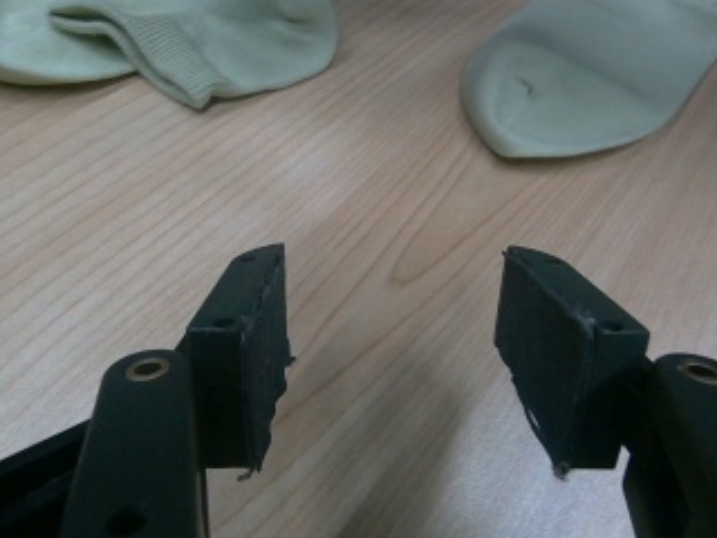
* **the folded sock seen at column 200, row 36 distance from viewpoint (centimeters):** 17.6
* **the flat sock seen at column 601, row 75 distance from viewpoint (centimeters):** 18.8
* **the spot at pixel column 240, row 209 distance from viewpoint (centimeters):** 14.2
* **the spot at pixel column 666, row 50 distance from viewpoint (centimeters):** 20.2
